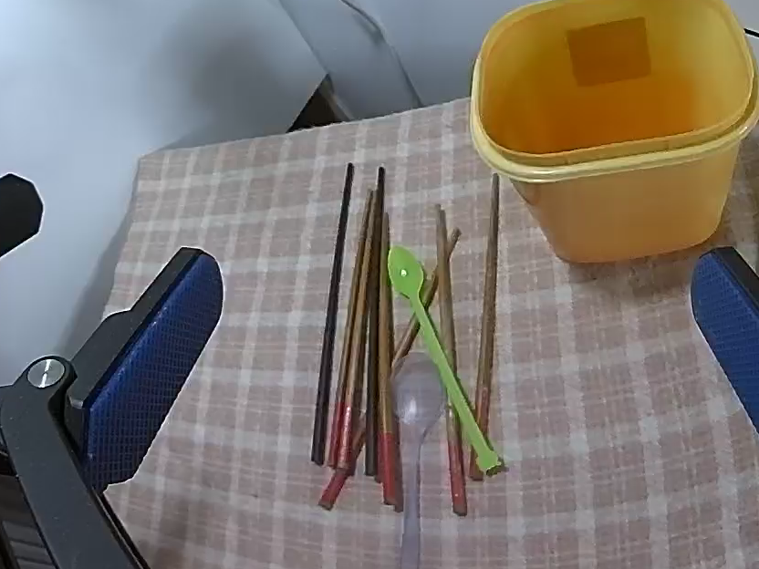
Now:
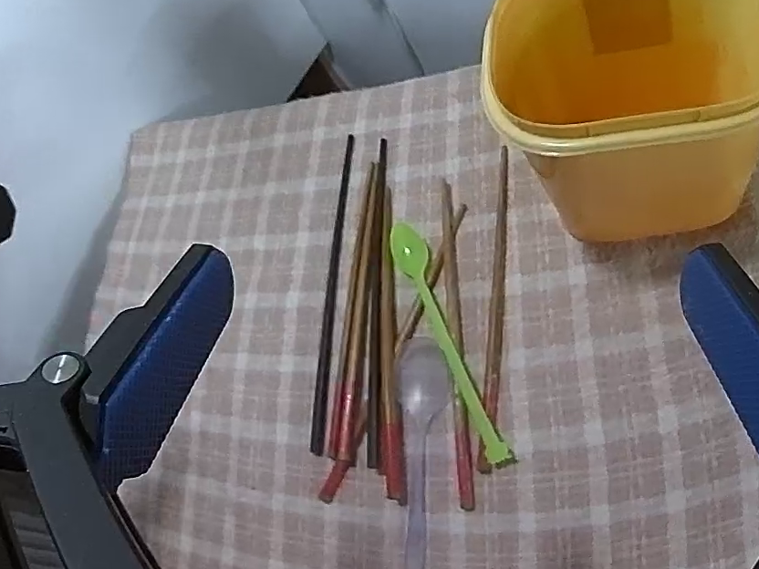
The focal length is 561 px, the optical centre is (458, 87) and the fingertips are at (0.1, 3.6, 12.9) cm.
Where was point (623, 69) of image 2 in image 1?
[603, 101]
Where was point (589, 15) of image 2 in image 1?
[573, 51]
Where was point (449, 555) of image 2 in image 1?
[442, 559]
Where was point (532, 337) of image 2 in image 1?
[520, 353]
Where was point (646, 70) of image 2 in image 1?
[624, 102]
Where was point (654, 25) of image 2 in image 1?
[633, 59]
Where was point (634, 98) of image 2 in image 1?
[613, 127]
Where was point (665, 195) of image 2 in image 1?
[642, 218]
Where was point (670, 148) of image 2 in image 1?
[645, 174]
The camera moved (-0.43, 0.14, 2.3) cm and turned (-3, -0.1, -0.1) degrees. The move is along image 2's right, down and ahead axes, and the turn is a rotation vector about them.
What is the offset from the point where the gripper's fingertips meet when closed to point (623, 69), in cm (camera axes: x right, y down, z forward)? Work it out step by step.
Match in image 1: (603, 101)
Lens distortion: too large to triangulate
Estimated depth ≈ 33.3 cm
Right of the camera ≈ 10.1 cm
Down from the camera ≈ -1.1 cm
Offset = (right, down, depth) - fingertips = (10.1, -1.1, 33.3) - (0.1, 3.6, 12.9) = (10.0, -4.7, 20.4) cm
If I closed now, would that point be between the fingertips? no
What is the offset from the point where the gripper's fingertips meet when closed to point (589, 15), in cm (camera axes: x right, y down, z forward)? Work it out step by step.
Match in image 1: (573, 51)
Lens distortion: too large to triangulate
Estimated depth ≈ 30.8 cm
Right of the camera ≈ 7.4 cm
Down from the camera ≈ -4.0 cm
Offset = (right, down, depth) - fingertips = (7.4, -4.0, 30.8) - (0.1, 3.6, 12.9) = (7.3, -7.6, 17.9) cm
If I closed now, would that point be between the fingertips? no
